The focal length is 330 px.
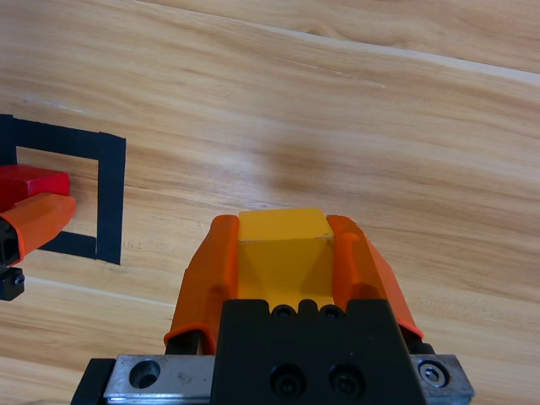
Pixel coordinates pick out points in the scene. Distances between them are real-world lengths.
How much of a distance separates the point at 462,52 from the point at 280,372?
22.3 centimetres

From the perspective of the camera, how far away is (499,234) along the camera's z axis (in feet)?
0.784

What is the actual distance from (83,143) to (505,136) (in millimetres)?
291

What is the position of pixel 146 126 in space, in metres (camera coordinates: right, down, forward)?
(-0.086, -0.058, 0.230)

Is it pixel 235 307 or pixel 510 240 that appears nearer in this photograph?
pixel 235 307

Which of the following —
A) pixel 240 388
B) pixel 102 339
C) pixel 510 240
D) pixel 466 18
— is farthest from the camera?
pixel 102 339

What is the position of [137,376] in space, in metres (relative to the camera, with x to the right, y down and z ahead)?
(-0.031, 0.039, 0.077)

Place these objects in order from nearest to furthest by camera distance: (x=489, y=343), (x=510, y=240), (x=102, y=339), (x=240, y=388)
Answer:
(x=240, y=388)
(x=510, y=240)
(x=489, y=343)
(x=102, y=339)

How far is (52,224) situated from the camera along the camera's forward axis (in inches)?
8.11

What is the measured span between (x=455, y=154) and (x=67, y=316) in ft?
1.100

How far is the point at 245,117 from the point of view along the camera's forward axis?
0.734 feet

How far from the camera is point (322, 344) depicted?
7.1 centimetres

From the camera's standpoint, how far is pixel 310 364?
0.218ft

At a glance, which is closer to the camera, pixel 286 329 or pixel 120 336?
pixel 286 329

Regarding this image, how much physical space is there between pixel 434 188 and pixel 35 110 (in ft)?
0.940

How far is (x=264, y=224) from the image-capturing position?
0.140 m

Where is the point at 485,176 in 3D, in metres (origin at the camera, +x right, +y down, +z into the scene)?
(0.149, -0.023, 0.226)

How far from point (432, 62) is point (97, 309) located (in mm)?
316

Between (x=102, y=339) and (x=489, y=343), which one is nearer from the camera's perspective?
(x=489, y=343)

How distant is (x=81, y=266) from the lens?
10.56 inches

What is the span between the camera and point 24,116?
0.763 ft

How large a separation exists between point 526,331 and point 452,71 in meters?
0.214

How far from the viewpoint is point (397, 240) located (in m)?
0.245
